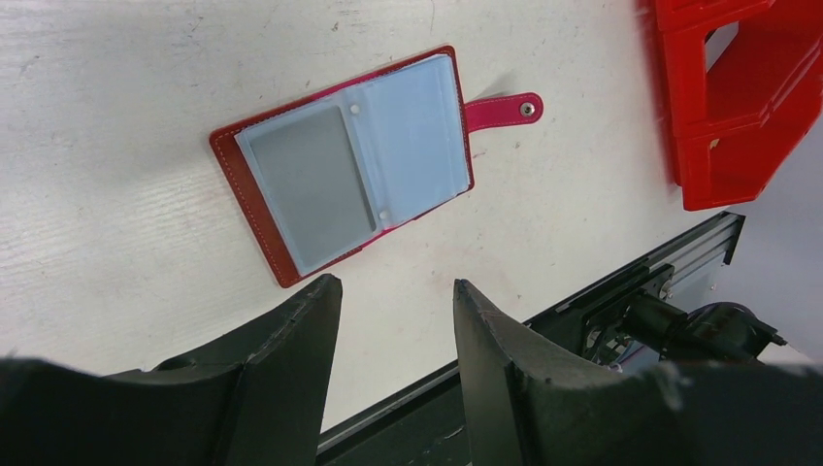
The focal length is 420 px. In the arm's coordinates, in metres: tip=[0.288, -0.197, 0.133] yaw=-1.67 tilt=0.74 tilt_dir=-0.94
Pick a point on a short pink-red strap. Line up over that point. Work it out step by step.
Short pink-red strap: pixel (510, 111)
Where the gripper would land: (283, 195)
Error right in the image ≈ 0.158 m
Error up in the image ≈ 0.039 m
Image right, in the arm's axes = (cos(yaw), sin(yaw)) = (cos(-1.67), sin(-1.67)) = (-0.099, -0.995)
Image up, in the arm's axes = (-sin(yaw), cos(yaw)) = (0.995, -0.099)
Move = error right · image right + error up · image up = 0.158 · (-0.099, -0.995) + 0.039 · (0.995, -0.099) = (0.023, -0.161) m
Goal = tip + move = (0.288, -0.197) + (0.023, -0.161) = (0.311, -0.358) m
Length of the move = √(0.023² + (-0.161)²) = 0.163 m
Lined up before the move (within 0.02 m)? 0.163 ≥ 0.02, so no
